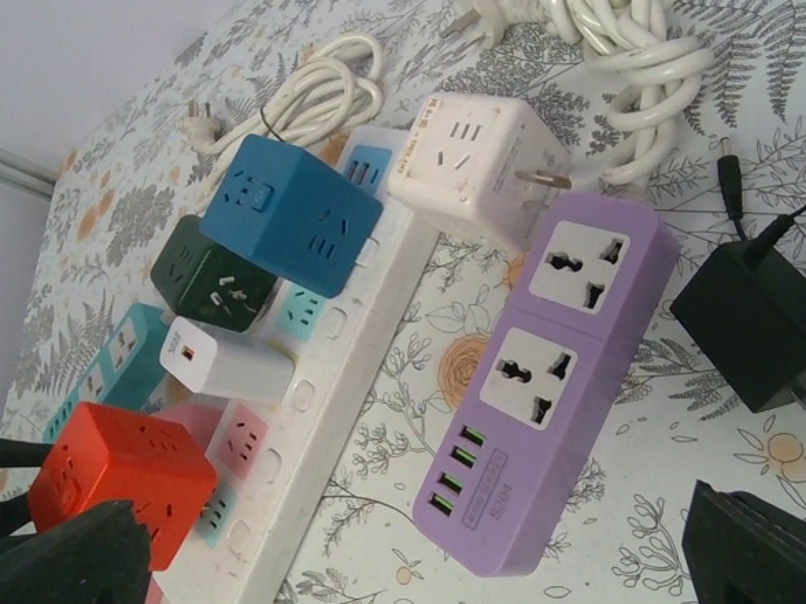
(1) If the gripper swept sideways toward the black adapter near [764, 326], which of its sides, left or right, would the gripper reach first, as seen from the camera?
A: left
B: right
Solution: A
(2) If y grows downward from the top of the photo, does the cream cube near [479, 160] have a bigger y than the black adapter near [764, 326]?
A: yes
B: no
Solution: B
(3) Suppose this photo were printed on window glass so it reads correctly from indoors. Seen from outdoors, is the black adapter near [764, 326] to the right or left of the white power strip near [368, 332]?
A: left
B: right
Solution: A
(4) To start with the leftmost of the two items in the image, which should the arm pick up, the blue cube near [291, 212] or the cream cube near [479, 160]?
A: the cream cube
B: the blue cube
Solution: B
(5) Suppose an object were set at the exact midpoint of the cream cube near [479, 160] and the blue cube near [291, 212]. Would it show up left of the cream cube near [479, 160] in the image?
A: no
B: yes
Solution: B
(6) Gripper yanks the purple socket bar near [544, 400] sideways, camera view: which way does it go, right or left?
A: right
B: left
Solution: B
